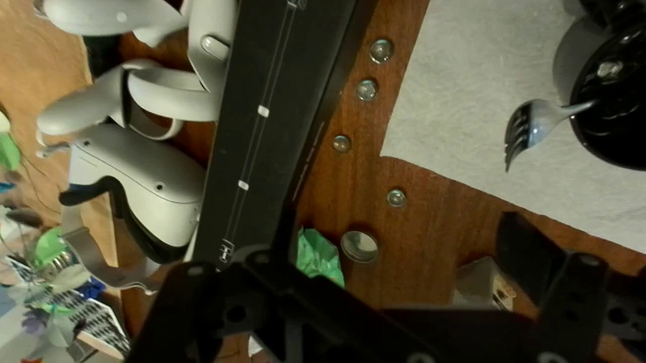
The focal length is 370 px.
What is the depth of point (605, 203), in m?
0.303
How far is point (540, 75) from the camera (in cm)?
27.7
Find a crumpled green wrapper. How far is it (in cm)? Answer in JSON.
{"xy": [319, 254], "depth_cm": 41.7}
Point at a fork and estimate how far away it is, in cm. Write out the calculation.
Position in the image: (537, 123)
Opposite edges: (525, 102), (549, 133)
Size in pixels = sqrt((549 - 525)**2 + (133 - 102)**2) = 39 px
Real size ~ 2.0 cm
Depth = focal length * real size / size in pixels = 370 * 2.0 / 39 = 19.0 cm
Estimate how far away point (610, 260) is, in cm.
32.3
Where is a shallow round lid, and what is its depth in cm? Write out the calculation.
Position in the image: (359, 247)
Opposite edges: (340, 247), (377, 247)
Size in pixels = 377 - 340 = 37 px
Real size ~ 4.1 cm
Depth = focal length * real size / size in pixels = 370 * 4.1 / 37 = 41.0 cm
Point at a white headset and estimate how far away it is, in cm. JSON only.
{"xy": [144, 172], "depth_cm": 39.3}
